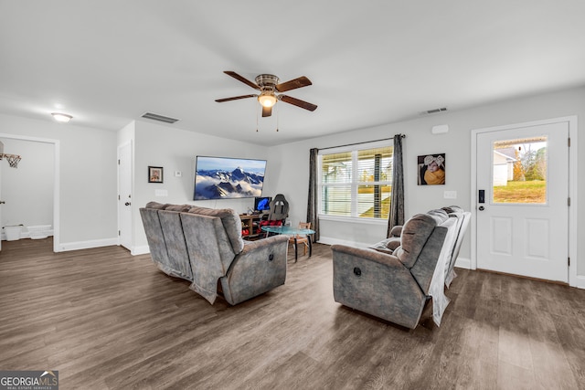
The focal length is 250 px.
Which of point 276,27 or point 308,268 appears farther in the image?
point 308,268

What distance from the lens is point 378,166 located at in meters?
4.93

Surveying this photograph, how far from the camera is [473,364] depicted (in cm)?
171

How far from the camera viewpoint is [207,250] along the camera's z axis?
2566 millimetres

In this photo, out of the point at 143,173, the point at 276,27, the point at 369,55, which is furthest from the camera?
the point at 143,173

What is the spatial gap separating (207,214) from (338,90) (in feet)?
7.21

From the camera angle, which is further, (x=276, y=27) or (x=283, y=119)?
(x=283, y=119)

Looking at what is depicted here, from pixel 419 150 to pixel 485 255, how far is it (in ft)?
6.25

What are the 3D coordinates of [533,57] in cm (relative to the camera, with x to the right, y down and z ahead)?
(228, -131, 237)

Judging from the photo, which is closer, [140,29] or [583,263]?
[140,29]

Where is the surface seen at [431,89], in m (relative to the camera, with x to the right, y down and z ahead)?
(1.73, -1.32, 3.11)

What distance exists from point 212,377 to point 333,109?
140 inches

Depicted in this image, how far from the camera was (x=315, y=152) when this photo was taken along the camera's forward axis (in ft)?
18.8

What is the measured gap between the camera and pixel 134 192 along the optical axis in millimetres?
4574

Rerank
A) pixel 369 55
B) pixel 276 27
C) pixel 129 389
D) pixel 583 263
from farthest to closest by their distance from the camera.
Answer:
pixel 583 263 > pixel 369 55 > pixel 276 27 > pixel 129 389

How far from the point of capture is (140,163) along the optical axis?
15.1 feet

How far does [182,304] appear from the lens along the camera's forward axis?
102 inches

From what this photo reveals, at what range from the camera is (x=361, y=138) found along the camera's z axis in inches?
200

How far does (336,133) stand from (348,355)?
4464 millimetres

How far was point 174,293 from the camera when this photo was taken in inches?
113

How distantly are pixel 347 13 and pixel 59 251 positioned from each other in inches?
240

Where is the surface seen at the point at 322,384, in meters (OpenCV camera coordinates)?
(0.18, 1.16, 1.52)

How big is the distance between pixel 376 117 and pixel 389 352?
11.7 feet
